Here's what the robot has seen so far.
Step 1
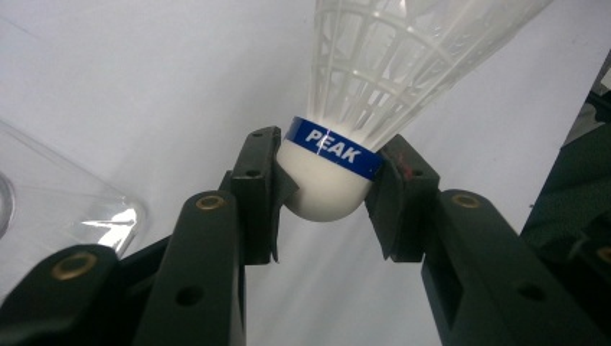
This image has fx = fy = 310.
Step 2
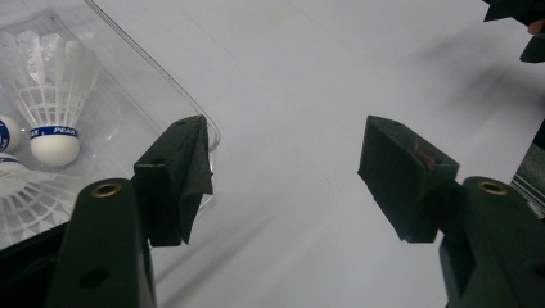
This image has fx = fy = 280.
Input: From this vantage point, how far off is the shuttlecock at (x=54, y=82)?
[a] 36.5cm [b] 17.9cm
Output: b
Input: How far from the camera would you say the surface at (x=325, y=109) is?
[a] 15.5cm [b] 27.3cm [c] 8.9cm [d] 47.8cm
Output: b
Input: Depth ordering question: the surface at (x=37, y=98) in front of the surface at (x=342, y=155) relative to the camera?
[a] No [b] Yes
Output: b
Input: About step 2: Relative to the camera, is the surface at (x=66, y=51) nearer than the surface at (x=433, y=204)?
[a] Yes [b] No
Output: b
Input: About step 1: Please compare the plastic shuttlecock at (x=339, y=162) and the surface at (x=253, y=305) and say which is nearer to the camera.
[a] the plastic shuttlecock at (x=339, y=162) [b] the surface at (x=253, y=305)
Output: a
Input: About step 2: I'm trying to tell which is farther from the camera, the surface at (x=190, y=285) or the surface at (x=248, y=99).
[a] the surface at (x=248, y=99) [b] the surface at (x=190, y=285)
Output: a
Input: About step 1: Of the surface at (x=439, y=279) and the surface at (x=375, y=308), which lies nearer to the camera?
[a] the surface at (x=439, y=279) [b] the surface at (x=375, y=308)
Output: a
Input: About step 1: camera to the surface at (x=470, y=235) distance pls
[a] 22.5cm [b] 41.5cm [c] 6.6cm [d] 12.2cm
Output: c
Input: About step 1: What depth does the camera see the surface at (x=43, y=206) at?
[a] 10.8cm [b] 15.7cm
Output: b
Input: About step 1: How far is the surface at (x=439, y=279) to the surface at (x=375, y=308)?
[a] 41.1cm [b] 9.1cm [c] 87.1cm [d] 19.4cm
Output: b
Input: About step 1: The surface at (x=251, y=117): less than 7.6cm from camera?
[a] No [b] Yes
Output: a
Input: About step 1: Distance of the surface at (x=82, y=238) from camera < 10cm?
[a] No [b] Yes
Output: a
